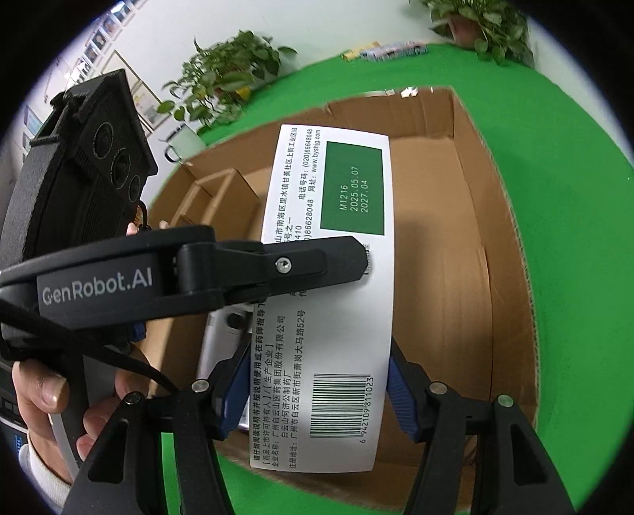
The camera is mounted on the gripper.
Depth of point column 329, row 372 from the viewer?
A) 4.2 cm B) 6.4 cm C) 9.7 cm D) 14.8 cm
C
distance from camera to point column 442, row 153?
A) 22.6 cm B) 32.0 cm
A
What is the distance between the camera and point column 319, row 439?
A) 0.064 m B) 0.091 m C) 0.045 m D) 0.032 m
B
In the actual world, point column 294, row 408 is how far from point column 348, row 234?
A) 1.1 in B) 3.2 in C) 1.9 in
B
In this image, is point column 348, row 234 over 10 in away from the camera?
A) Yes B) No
B
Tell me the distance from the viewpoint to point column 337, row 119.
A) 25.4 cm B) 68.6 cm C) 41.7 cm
A
